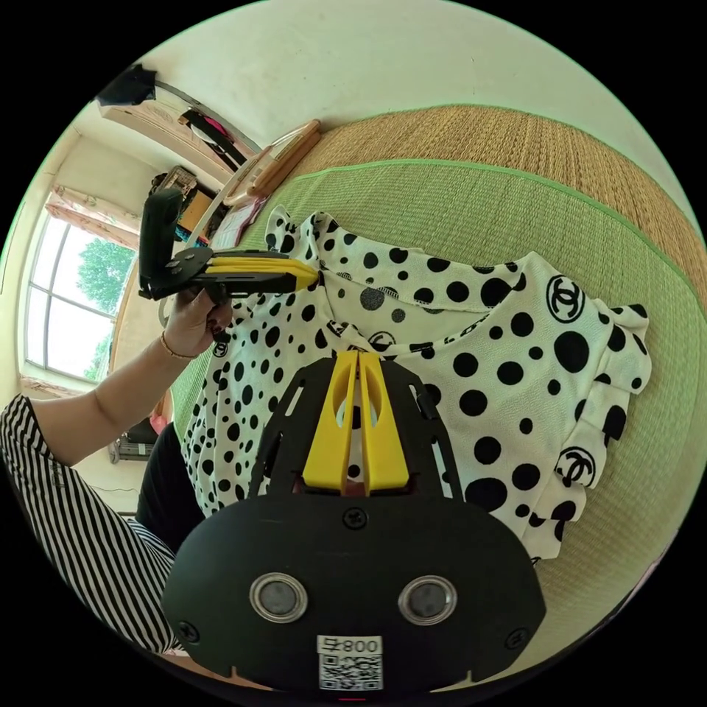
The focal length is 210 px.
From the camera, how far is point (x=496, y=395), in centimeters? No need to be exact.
11

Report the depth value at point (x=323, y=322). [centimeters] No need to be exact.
20

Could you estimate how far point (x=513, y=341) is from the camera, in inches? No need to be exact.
4

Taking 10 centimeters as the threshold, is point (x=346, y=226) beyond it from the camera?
yes

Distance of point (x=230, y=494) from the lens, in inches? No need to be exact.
8

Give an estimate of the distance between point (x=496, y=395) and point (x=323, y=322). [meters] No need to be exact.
0.16

